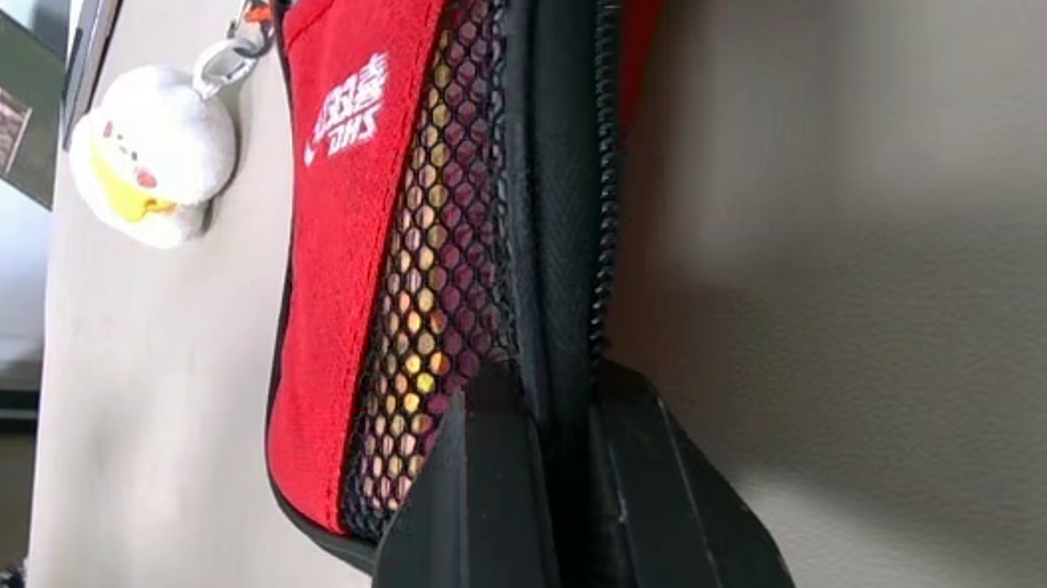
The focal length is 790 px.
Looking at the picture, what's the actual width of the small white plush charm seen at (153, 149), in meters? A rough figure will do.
0.06
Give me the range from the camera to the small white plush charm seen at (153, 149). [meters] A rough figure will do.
0.31
